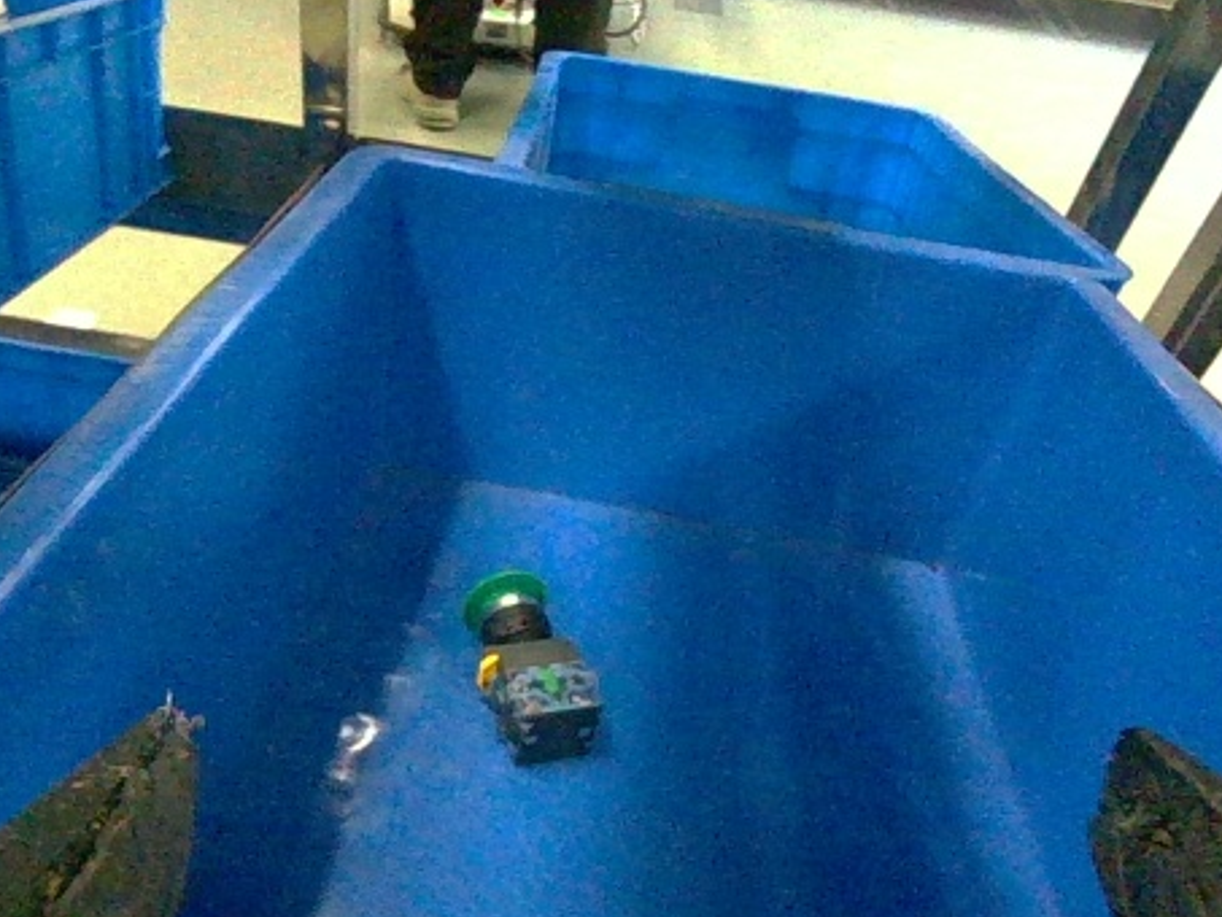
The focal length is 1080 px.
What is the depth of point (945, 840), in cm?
42.6
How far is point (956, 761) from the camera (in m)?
0.463
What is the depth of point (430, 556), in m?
0.523
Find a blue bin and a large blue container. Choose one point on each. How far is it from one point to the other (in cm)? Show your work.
Blue bin: at (805, 155), depth ≈ 93.0 cm
Large blue container: at (44, 149), depth ≈ 71.5 cm
Offset in the image plane ≈ 56.3 cm
Depth offset = 93.0 - 71.5 = 21.5 cm
Distance = √(offset in the image plane² + depth offset²) = √(56.3² + 21.5²) = 60.3 cm
